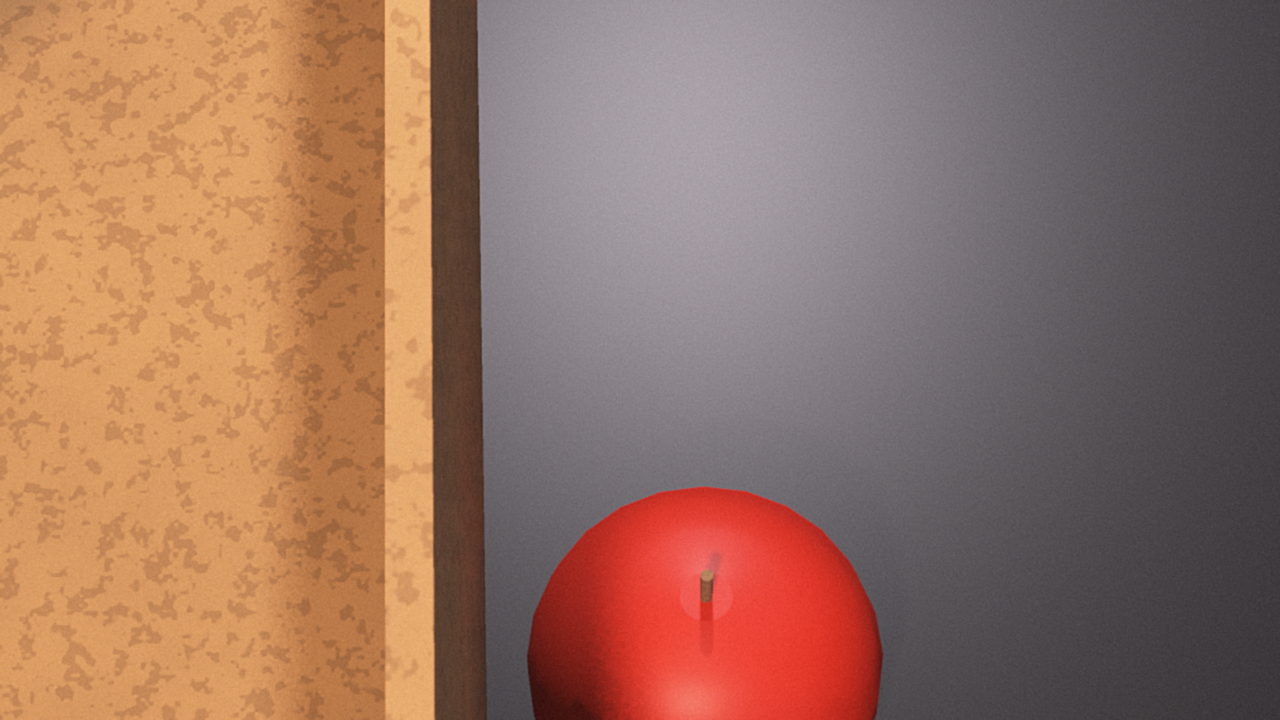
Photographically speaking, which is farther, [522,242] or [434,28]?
[522,242]

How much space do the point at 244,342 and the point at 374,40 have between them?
0.272 ft

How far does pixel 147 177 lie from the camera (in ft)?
2.877

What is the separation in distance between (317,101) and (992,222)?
156 mm

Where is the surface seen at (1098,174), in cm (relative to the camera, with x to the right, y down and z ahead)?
(10.4, -4.2, 87.9)

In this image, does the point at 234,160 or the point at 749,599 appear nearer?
the point at 749,599

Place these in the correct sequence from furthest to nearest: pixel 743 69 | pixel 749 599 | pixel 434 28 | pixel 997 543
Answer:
pixel 743 69, pixel 997 543, pixel 749 599, pixel 434 28

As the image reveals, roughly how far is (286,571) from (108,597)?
38 millimetres

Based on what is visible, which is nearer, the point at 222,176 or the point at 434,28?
the point at 434,28

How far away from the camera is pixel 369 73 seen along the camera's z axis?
89.0cm

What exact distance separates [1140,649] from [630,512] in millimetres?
121

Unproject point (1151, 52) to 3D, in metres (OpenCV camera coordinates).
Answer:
(0.118, -0.071, 0.894)

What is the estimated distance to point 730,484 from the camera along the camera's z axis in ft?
2.767

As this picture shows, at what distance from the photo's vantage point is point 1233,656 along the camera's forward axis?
0.824 m

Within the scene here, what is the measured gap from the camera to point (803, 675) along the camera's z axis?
29.83 inches

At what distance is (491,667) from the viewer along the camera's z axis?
0.824 metres

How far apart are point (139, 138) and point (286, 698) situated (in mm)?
143

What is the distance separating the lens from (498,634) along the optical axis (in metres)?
0.827

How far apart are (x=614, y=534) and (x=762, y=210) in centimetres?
12.7

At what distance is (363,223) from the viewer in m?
0.871

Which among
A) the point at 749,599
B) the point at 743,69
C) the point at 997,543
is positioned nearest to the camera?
the point at 749,599

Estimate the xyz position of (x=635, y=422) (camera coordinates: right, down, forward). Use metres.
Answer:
(-0.001, 0.014, 0.851)

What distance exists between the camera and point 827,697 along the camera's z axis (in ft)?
2.498
